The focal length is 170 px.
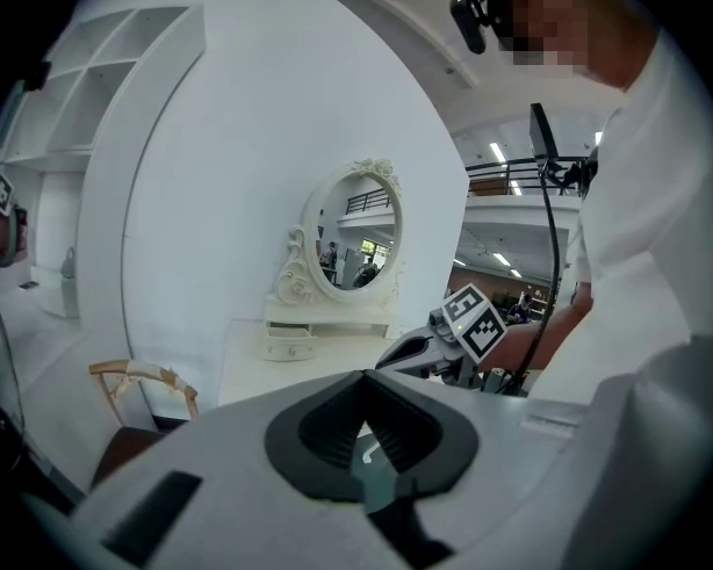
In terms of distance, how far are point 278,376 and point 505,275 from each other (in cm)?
689.1

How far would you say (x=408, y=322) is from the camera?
4.163ft

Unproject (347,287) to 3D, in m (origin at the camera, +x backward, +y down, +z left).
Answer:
(-0.945, 0.013, 0.047)

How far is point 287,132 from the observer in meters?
0.582

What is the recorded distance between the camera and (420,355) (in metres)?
0.246

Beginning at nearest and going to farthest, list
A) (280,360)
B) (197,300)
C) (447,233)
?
1. (280,360)
2. (197,300)
3. (447,233)

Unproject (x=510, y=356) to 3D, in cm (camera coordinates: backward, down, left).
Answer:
(-19.8, 10.6, -22.8)

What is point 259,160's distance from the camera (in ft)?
1.860

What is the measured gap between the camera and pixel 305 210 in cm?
69.3

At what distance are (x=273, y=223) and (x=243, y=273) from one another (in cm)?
24.1

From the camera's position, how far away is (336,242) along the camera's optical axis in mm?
870

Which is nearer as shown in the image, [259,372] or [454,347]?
[454,347]

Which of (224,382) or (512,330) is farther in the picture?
(224,382)

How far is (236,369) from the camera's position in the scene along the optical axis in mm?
400

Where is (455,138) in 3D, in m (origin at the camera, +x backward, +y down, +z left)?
(-2.935, -3.279, -2.193)

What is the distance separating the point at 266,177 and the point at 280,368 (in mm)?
713

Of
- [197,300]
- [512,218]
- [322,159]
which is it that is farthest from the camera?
[512,218]

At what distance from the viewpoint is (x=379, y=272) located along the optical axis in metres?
1.047

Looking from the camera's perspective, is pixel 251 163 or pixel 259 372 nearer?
pixel 259 372

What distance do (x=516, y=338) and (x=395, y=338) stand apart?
31.45 inches

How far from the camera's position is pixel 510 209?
217.2 centimetres

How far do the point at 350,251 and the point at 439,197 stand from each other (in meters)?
0.827

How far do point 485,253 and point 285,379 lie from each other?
233.16 inches
